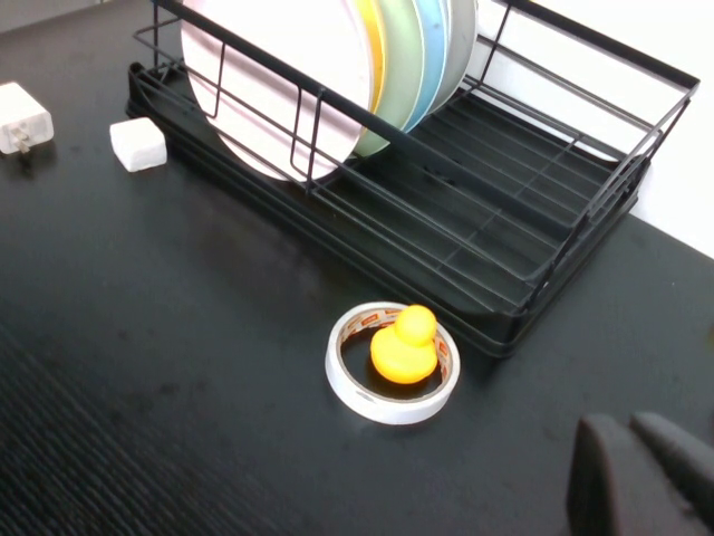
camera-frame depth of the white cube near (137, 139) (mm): 569
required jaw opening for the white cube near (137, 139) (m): 0.042
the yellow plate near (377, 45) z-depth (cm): 50.6
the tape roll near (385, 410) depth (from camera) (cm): 43.5
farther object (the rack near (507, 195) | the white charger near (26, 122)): white charger
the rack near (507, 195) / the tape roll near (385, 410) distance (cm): 15.5
